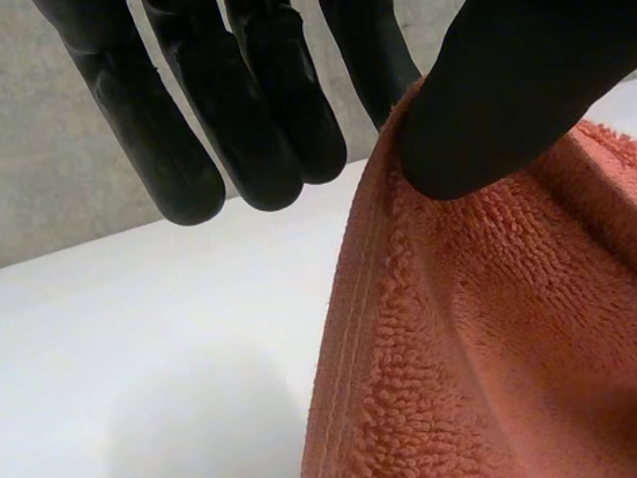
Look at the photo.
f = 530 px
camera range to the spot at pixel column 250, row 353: 37.0 centimeters.
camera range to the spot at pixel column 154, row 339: 40.9 centimeters.
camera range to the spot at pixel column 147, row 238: 64.2 centimeters.
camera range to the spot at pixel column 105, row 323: 45.2 centimeters.
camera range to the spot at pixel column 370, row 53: 14.4 centimeters.
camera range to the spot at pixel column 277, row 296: 43.7 centimeters.
